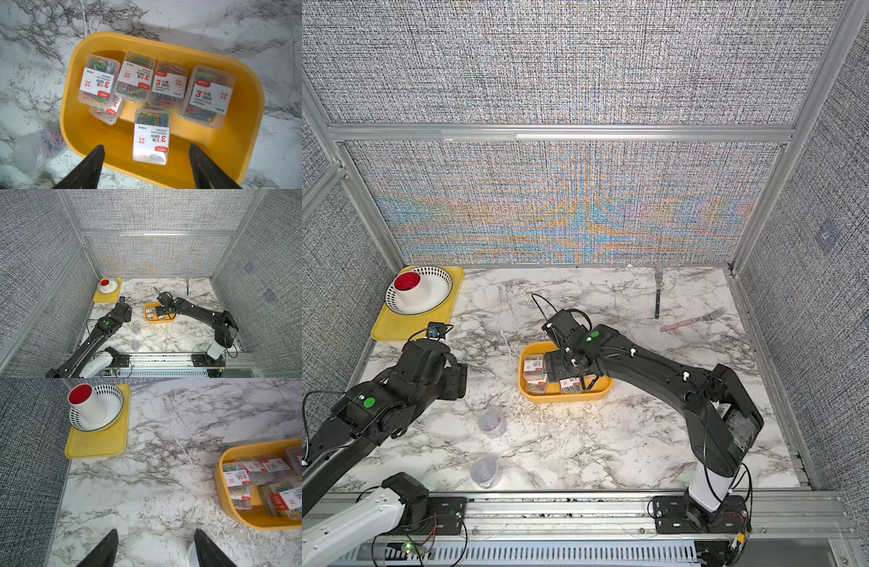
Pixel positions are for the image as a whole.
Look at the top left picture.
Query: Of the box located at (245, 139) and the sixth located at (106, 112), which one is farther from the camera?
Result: The sixth
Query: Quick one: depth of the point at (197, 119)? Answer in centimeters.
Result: Approx. 14.5 cm
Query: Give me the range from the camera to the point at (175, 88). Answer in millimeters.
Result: Approx. 160 mm
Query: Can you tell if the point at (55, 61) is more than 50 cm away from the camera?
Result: No
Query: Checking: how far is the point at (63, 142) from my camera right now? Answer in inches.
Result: Approx. 8.4 in
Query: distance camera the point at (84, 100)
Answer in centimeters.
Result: Approx. 15.9 cm
